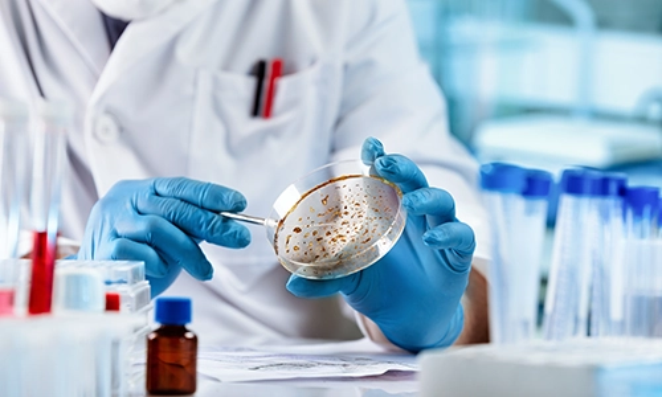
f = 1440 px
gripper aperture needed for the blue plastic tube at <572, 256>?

2.6cm

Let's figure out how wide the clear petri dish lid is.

9.1cm

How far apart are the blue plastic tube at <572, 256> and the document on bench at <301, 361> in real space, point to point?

20.5cm

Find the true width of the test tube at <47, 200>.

1.5cm

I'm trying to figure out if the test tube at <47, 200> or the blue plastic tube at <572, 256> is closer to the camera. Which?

The test tube

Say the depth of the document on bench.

99.3cm

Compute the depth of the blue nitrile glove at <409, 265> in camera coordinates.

105.1cm

